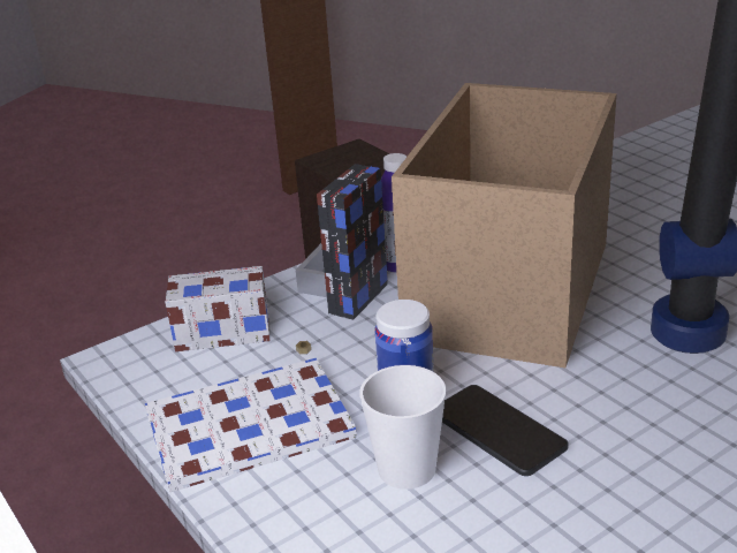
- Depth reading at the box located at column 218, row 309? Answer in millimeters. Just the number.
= 1172
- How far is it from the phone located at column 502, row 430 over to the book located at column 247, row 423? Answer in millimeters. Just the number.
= 270
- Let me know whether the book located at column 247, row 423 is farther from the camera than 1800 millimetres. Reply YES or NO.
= NO.
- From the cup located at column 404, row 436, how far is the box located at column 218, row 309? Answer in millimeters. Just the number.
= 348
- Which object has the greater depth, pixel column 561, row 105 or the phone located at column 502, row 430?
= pixel column 561, row 105
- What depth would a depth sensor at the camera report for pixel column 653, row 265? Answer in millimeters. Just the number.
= 1300
